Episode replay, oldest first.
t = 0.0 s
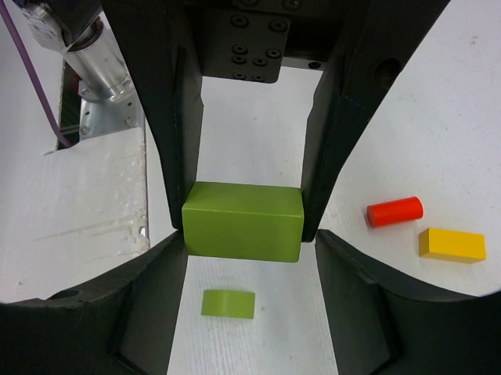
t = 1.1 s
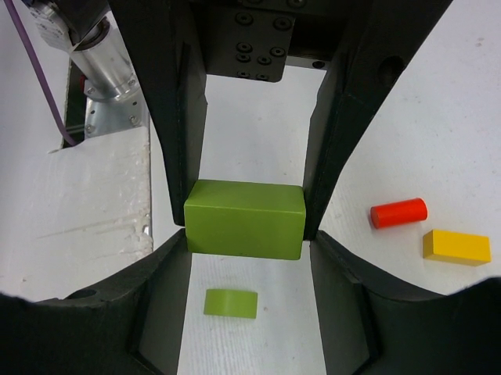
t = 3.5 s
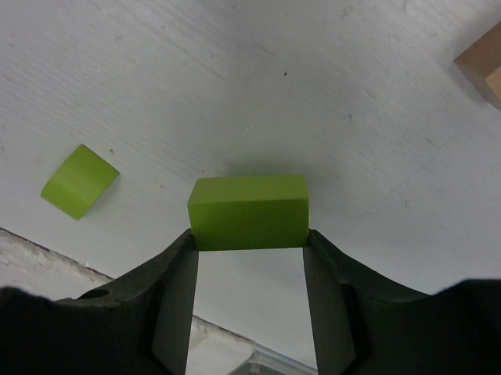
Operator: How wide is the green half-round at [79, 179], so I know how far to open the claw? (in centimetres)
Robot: Roughly 2.6 cm.
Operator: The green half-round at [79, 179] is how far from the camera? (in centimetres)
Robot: Roughly 16.8 cm.
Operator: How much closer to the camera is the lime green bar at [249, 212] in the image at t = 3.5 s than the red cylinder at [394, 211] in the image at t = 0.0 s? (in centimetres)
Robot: 18.3 cm.
